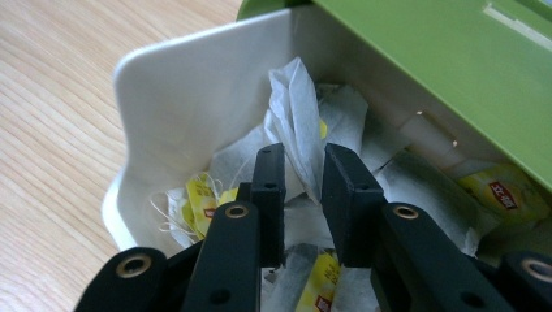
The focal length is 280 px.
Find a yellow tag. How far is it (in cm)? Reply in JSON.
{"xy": [317, 297], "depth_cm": 11.1}
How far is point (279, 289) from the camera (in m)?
0.110
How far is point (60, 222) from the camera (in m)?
0.158
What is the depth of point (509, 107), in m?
0.086
